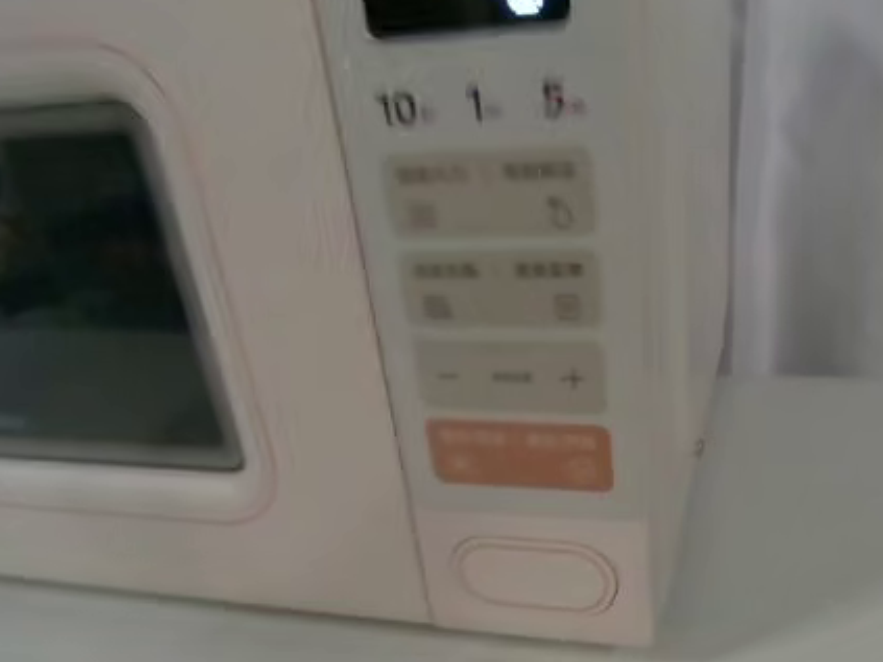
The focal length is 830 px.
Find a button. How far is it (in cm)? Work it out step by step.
Position in the image: (508, 573)
Edge pixels: (455, 567), (617, 582)
Size in the image = sqrt((617 - 455)^2 + (582 - 567)^2) = 163 px
Real size: about 5.6 cm
Distance from the camera = focal length * real size / size in the image = 830 * 5.6 / 163 = 28.5 cm
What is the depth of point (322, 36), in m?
0.208
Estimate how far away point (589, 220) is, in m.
0.215
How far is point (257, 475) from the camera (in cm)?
28.6
